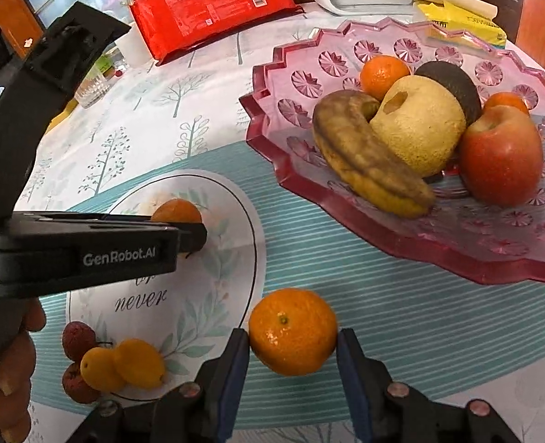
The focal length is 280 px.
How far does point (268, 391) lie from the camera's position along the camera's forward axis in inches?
5.44

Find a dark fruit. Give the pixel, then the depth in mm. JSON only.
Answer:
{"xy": [452, 81], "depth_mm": 167}

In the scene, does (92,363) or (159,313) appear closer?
(92,363)

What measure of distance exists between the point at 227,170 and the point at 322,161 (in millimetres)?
106

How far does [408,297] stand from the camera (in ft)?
0.483

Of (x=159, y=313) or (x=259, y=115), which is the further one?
(x=159, y=313)

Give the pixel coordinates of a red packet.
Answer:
(212,0)

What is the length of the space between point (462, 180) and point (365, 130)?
0.094 meters

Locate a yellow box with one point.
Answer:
(462, 23)

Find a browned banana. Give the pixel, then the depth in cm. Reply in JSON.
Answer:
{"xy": [364, 157], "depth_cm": 13.1}

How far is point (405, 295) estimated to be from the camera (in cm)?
14.8

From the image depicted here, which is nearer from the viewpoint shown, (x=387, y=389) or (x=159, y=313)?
(x=387, y=389)

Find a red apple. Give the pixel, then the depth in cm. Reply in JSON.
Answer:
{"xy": [500, 157], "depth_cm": 12.1}

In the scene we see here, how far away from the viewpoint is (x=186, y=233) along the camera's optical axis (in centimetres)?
16.0

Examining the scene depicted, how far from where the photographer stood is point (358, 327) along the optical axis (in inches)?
5.74

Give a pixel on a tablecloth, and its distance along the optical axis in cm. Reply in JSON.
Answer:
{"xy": [498, 387], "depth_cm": 10.1}

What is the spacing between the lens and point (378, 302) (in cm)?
15.1

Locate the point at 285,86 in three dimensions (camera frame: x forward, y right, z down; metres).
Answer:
(0.195, 0.008, -0.102)

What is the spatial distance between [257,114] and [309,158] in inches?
1.68

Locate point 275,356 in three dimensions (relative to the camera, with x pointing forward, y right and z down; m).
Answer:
(0.104, 0.001, 0.054)

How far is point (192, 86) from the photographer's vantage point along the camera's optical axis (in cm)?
35.3

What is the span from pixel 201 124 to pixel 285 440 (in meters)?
0.294

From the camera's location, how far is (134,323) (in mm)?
182
